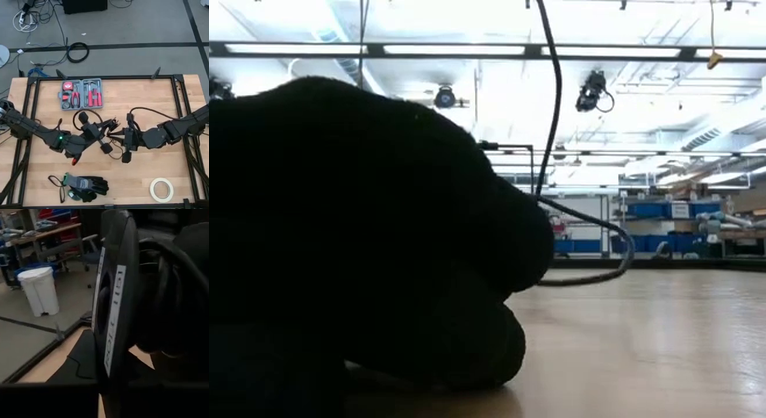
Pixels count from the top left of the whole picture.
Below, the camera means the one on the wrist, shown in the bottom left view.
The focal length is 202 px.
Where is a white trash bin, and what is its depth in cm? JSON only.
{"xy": [39, 290], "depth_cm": 259.9}
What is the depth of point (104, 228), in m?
2.975
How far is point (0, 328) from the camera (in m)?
2.701
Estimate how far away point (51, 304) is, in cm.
272.7
